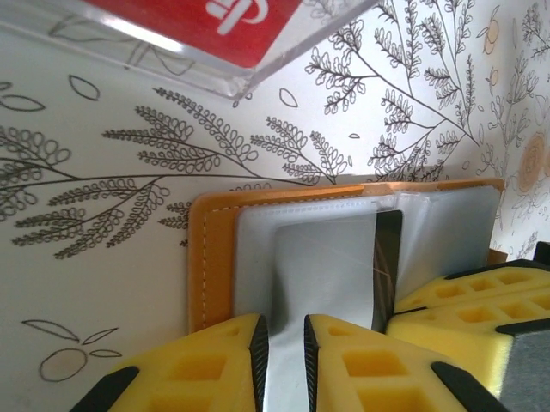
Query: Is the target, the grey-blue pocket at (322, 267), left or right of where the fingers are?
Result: right
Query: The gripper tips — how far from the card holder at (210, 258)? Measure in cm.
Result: 3 centimeters
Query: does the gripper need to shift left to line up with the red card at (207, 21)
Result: yes
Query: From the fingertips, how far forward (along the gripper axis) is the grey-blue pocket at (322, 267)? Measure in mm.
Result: 15 millimeters
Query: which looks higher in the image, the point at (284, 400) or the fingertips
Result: the fingertips
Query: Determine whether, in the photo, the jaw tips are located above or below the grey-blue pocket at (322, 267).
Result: below
